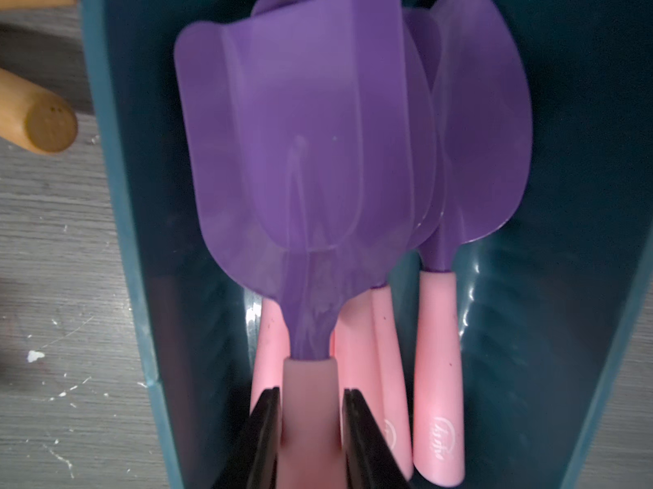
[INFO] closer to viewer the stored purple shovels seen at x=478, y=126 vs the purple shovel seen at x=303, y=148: purple shovel
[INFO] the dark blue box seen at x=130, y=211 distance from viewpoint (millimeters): 77
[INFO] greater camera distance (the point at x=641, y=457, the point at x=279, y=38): point at x=641, y=457
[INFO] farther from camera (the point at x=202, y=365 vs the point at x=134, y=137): point at x=202, y=365
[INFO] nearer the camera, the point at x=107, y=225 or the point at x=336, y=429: point at x=336, y=429
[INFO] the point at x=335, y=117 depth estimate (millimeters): 83
